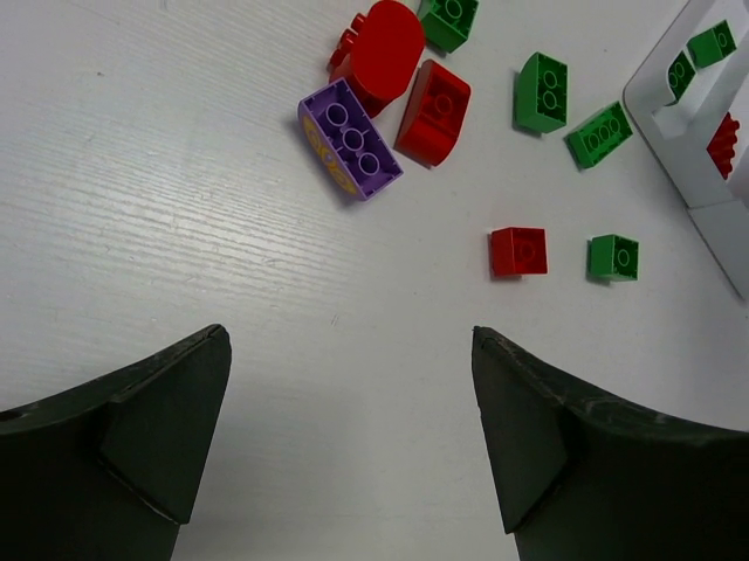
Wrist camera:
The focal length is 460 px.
(1) I need to line up with the purple brick at x=339, y=129. How far sideways?
Solution: left 10 mm
(2) I want to know how far the studded red block at x=378, y=53 is from the camera.
Solution: 256 mm
(3) The studded red block at x=378, y=53, left or right of the fingertips, and how much?
Solution: right 11 mm
(4) 100 mm forward along the gripper axis — would that still leave it short of the long green brick at x=604, y=133? Reply YES or NO.
Solution: YES
(5) How much more must the gripper move forward for its fingers to be level with the purple brick at x=339, y=129?
Solution: 152 mm
(6) If I wanted my jaws lined up with the long green brick at x=604, y=133, how far would I slide sideways?
Solution: right 200 mm
